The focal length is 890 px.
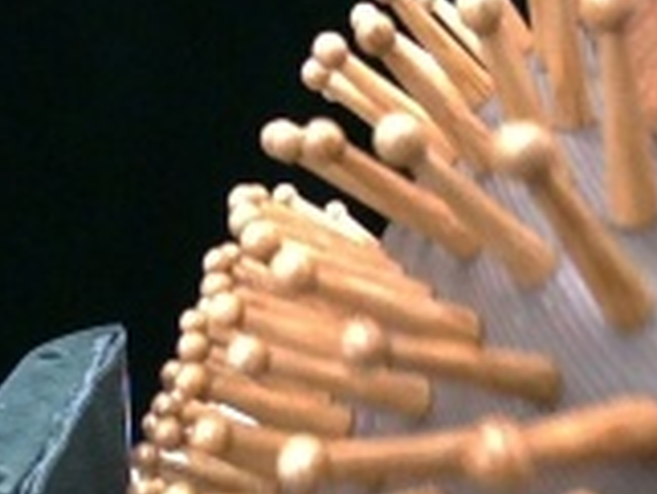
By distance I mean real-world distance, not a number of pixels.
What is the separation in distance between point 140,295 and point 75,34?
0.39 metres

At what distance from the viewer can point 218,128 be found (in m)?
1.40

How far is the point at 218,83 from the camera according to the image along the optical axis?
1.39 metres

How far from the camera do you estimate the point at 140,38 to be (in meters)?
1.31

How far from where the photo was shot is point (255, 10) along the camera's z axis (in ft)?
4.59

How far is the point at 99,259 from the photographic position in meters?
1.33

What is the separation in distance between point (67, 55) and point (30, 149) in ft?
0.46

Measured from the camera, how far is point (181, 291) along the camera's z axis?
1.40 m

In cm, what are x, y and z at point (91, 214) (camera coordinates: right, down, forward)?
(-35.1, -4.7, 131.0)

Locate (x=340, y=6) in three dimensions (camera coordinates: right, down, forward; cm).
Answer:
(1.7, -38.1, 146.0)

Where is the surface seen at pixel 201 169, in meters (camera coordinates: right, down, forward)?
(-0.198, -0.118, 1.392)

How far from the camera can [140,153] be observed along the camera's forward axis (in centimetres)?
133.5

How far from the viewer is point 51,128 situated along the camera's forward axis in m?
1.26

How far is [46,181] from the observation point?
4.169 feet
